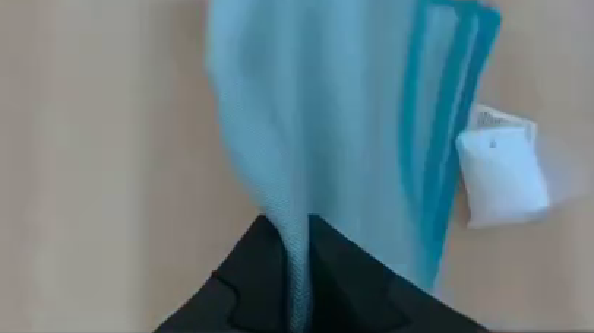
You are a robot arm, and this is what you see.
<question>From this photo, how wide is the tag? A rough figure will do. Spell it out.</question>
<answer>forty-two millimetres</answer>
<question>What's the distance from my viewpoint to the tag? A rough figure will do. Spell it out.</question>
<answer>two hundred thirty millimetres</answer>
